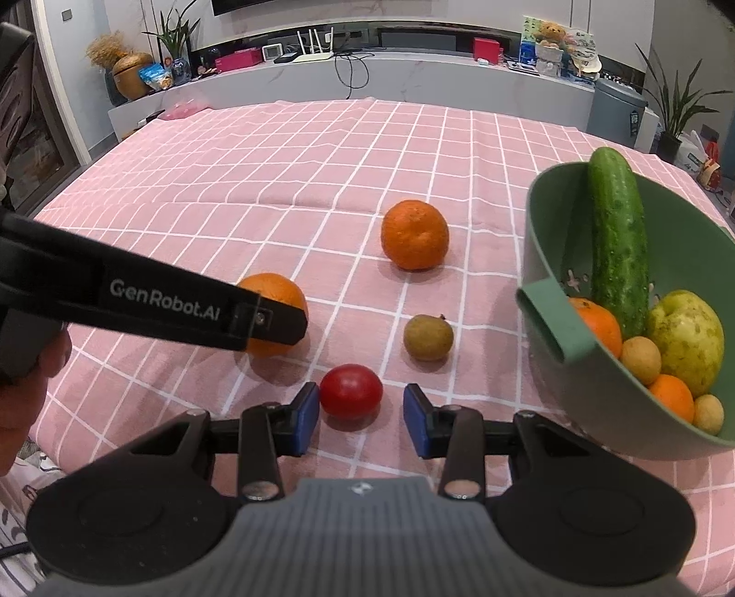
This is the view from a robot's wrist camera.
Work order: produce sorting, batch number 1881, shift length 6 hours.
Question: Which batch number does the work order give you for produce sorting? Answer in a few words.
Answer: Batch number 1881

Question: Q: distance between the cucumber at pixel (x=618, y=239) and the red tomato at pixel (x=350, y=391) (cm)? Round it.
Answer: 16

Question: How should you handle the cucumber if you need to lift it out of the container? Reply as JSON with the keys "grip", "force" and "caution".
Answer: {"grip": "across its narrow width, near the upper end", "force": "gentle but firm", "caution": "lift slowly so the fruit beside it is not knocked out"}

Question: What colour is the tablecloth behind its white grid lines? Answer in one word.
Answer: Pink

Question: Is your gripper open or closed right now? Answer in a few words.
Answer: It is open.

